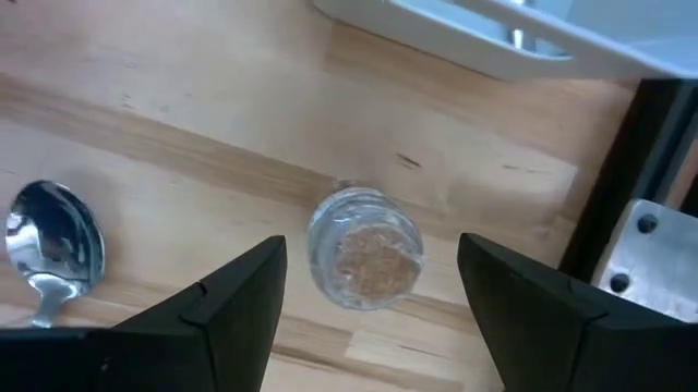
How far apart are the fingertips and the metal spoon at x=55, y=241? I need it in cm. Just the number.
13.2
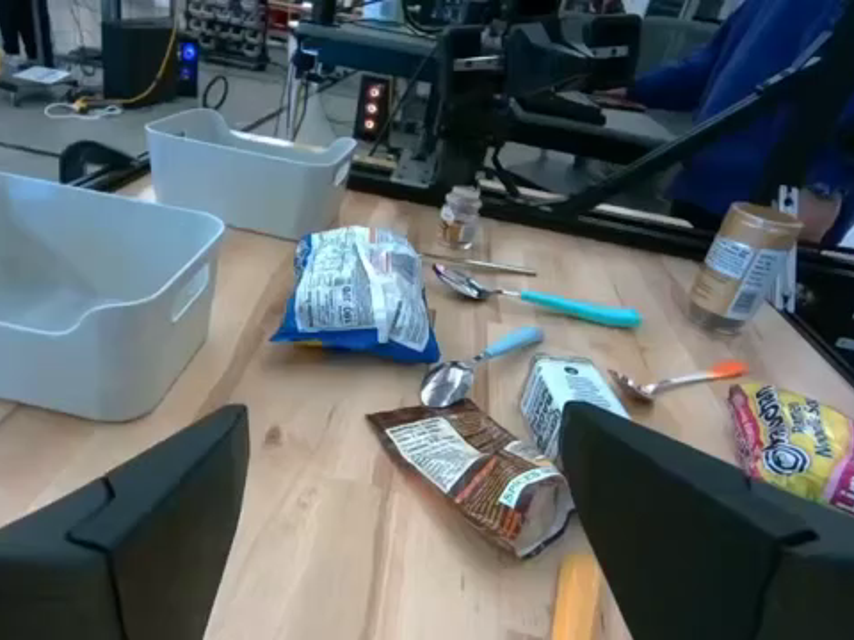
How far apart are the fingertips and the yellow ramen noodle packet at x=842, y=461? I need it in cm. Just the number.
33.4
